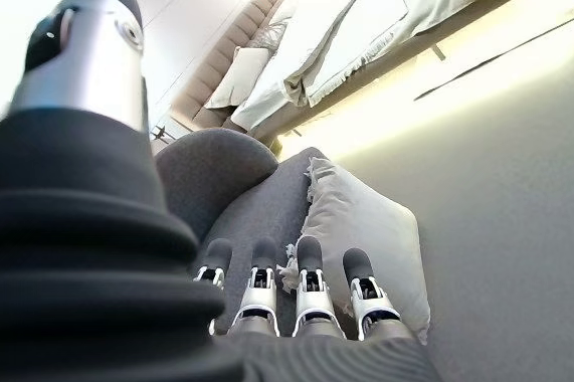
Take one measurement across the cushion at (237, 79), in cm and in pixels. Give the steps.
Physical size ≈ 60.5 cm
Edges: (223, 106), (255, 48)
Apparent size = √((255 - 223)² + (106 - 48)²) = 66 px
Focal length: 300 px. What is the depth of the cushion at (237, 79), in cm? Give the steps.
Distance from the camera = focal length × physical size / apparent size = 300 × 60.5 / 66 = 275.0 cm
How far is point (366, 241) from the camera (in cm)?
74.0
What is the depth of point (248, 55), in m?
2.670
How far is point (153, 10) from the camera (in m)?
2.743
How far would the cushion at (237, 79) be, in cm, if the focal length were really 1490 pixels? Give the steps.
Distance from the camera = focal length × physical size / apparent size = 1490 × 60.5 / 66 = 1365.8 cm
